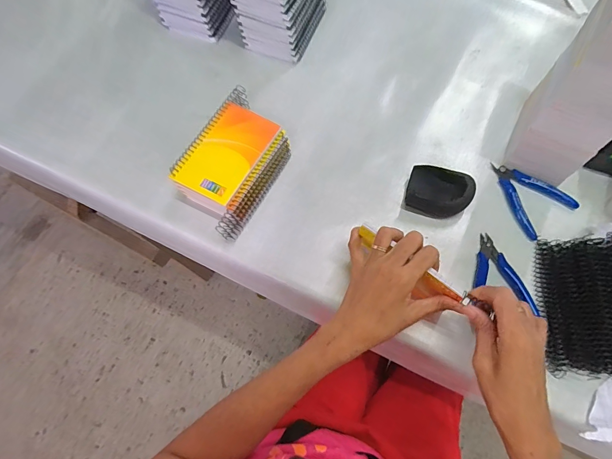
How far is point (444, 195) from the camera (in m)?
0.45
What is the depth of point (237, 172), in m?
0.43
